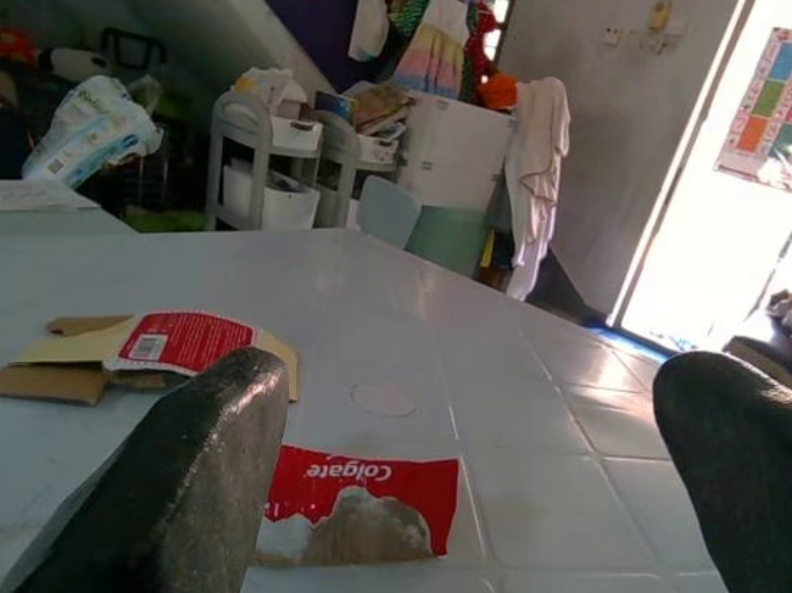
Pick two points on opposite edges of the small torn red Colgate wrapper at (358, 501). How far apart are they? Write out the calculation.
True size ≈ 4.6 cm
Edges: (353, 562), (362, 460)
Size in the image = √((362 - 353)² + (562 - 460)²) = 102 px
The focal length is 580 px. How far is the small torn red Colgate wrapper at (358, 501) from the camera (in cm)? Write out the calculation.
Distance = focal length × true size / size in the image = 580 × 4.6 / 102 = 26.2 cm
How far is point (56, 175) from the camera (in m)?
1.58
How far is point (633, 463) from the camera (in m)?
0.43
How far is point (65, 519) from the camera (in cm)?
6.3
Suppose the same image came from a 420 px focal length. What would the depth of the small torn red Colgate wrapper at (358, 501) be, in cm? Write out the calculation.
Distance = focal length × true size / size in the image = 420 × 4.6 / 102 = 18.9 cm
